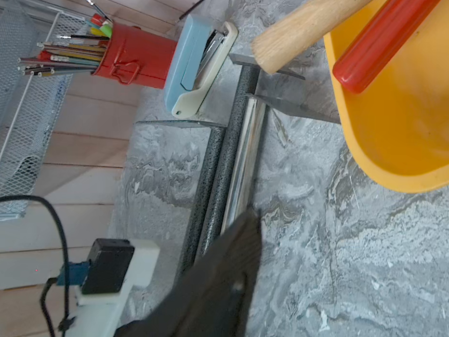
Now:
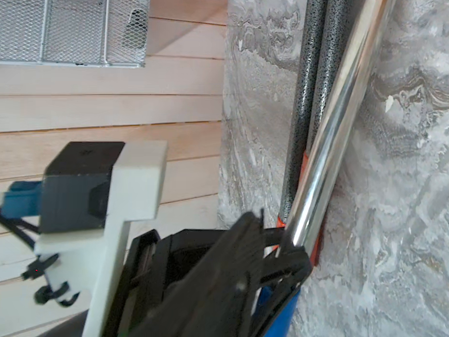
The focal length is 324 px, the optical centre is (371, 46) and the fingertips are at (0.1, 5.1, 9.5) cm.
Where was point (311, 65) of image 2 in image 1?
[203, 200]
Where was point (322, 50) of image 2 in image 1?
[213, 188]
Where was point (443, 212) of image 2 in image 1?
[286, 299]
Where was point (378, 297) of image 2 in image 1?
out of view
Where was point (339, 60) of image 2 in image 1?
[226, 194]
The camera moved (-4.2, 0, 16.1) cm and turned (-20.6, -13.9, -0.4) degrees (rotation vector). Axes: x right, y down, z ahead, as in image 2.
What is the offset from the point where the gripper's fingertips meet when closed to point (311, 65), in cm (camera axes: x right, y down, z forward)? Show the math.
In image 1: (203, 200)
Lens distortion: small
Without the rotation = (203, 200) rotated by (20.6, 13.9, 0.4) degrees = (303, 65)
Shift in x = 303 - 311 = -8 px, too small to triangulate
Depth by eye: about 27.9 cm
Right of the camera = (x - centre x) * depth / focal length = (311 - 371) * 27.9 / 324 = -5.2 cm
Down from the camera = (y - centre y) * depth / focal length = (65 - 46) * 27.9 / 324 = 1.6 cm
From the fingertips = (right, down, depth) - fingertips = (-5.2, 1.6, 27.9) - (0.1, 5.1, 9.5) = (-5.3, -3.5, 18.4) cm
Between the fingers? no
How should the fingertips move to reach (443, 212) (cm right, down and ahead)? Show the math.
In image 1: (286, 299)
Lens distortion: small
Without the rotation = (286, 299) rotated by (20.6, 13.9, 0.4) degrees = (374, 143)
Shift in x = 374 - 443 = -69 px
Pixels from centre = 374 - 371 = 3 px
Depth = (focal length * move right - pixels from centre * move ahead) / shift = (324 * (-4.2) - 3 * 16.1) / (-69) = (-1360.8 - 48.3) / (-69) = -1409.1 / (-69) = 20.4 cm
Right of the camera: about 4.6 cm
Down from the camera: about 9.8 cm
From the fingertips = (right, down, depth) - fingertips = (4.6, 9.8, 20.4) - (0.1, 5.1, 9.5) = (4.5, 4.7, 10.9) cm
Between the fingers? no
